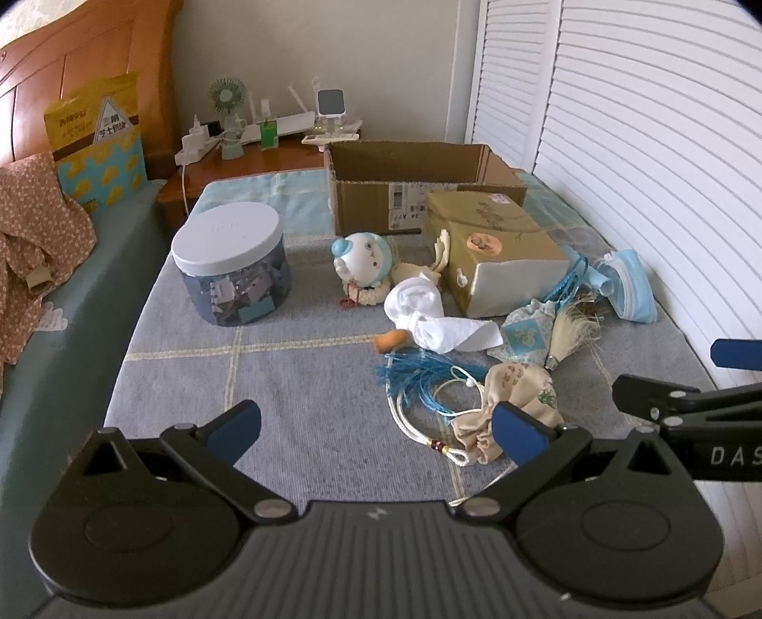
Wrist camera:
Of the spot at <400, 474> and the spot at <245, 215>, the spot at <245, 215> is higher.
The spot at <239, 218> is 0.069 meters above the table.
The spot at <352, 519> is 0.146 meters above the table.
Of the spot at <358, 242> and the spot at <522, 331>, the spot at <358, 242> is higher.
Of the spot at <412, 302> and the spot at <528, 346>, the spot at <412, 302> is higher.
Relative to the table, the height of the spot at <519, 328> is 0.019 meters.
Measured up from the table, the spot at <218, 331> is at 0.000 meters.
